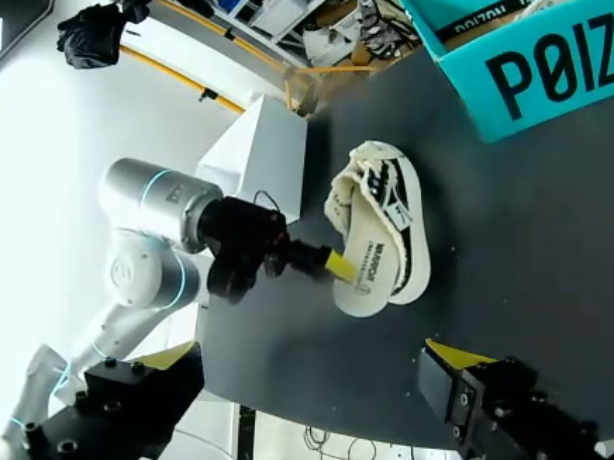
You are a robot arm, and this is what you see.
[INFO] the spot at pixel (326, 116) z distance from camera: 0.675 metres
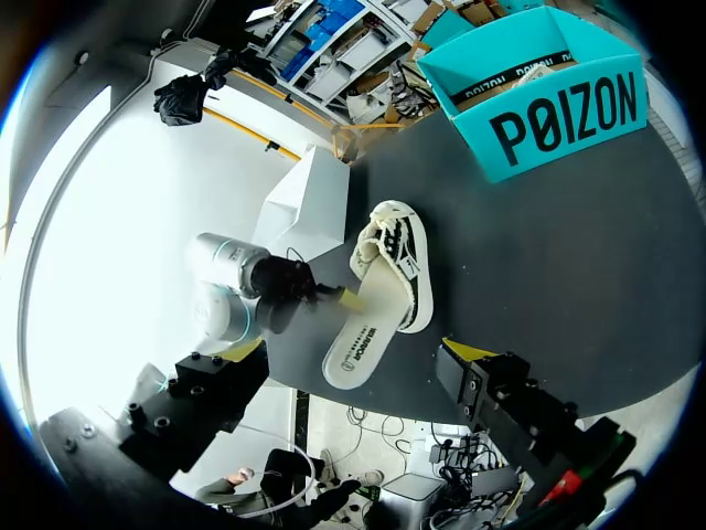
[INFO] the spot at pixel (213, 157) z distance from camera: 1.544 metres
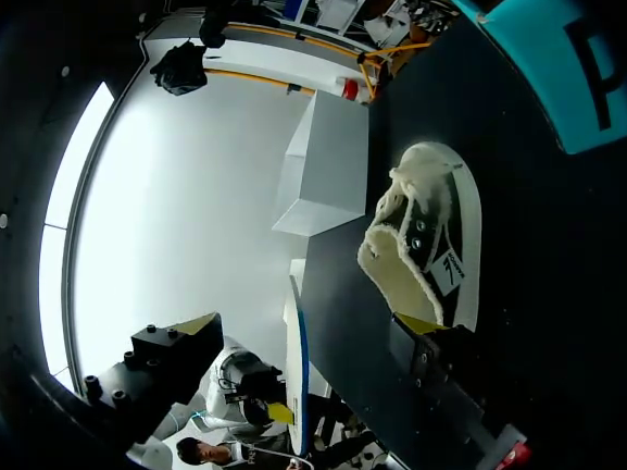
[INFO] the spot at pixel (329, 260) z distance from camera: 0.598 metres
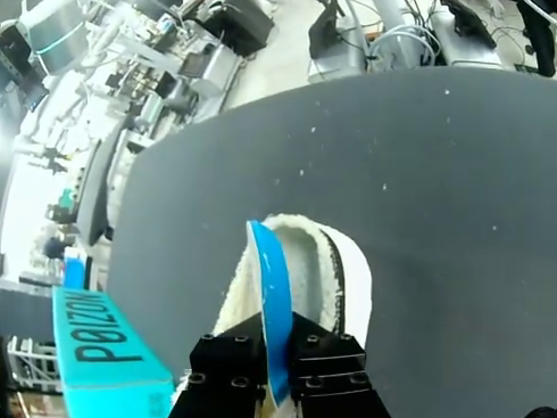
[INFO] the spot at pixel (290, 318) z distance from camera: 0.091 metres
